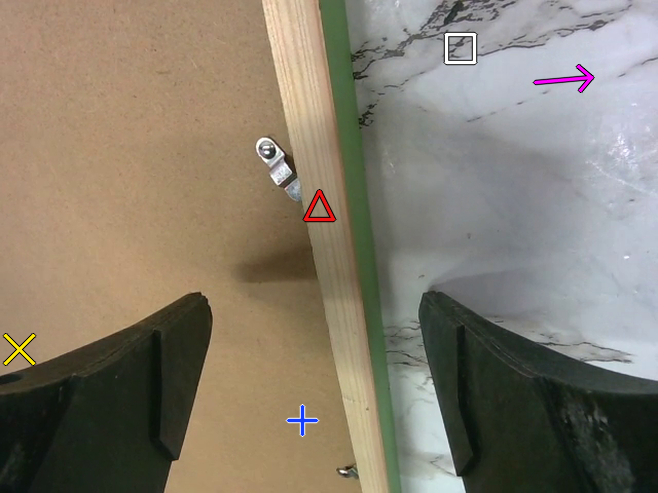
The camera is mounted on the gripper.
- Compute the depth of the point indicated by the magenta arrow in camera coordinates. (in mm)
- 99 millimeters
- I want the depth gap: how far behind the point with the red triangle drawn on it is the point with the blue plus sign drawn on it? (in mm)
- 86 millimeters
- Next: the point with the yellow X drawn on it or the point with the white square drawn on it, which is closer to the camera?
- the point with the white square drawn on it
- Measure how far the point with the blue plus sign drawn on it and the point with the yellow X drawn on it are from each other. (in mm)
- 222 millimeters
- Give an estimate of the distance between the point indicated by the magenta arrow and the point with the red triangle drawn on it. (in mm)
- 78 millimeters
